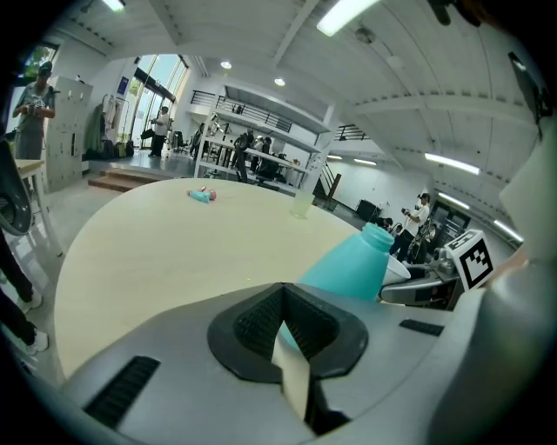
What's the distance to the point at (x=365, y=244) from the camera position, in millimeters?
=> 89 mm
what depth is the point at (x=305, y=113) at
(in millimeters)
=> 1684 mm
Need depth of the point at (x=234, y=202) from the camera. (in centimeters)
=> 43.5 cm
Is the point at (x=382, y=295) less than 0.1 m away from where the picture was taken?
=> no
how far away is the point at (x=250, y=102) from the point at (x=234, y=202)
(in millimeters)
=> 2394 mm
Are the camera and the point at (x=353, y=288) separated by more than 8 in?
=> no
